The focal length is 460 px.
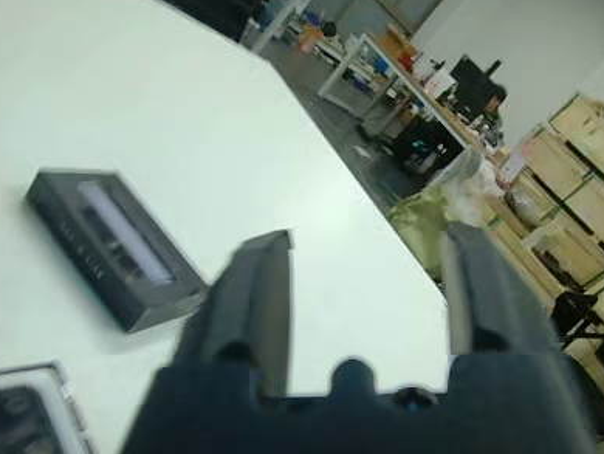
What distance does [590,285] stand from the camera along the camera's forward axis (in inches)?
95.01

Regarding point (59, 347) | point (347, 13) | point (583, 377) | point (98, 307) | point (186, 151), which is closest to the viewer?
point (59, 347)

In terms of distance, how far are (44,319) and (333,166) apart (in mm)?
554

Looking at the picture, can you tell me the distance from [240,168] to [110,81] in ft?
0.486

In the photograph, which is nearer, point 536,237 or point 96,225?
point 96,225

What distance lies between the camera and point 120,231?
0.302m

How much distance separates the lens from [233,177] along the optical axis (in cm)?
50.9

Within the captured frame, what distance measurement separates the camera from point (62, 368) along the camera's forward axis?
0.242 meters

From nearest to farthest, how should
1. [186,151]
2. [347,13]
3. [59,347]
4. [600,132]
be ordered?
[59,347], [186,151], [600,132], [347,13]

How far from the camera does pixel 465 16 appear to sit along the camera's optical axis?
16.210 feet

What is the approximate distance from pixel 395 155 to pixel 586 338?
248.9cm

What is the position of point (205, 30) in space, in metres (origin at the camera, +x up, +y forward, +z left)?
(0.336, 0.840, 0.162)

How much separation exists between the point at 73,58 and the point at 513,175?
305.5cm

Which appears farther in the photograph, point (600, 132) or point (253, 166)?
point (600, 132)

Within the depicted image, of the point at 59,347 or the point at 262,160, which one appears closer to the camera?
the point at 59,347

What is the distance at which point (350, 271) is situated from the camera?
0.519 m

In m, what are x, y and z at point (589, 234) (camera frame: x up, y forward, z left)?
(-0.042, 2.634, -1.768)

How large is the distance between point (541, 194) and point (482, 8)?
2.866 m

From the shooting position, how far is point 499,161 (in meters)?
3.199

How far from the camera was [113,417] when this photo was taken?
0.237 metres

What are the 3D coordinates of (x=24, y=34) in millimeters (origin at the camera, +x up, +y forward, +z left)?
(171, 457, 246)

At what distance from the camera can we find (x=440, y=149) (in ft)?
13.538
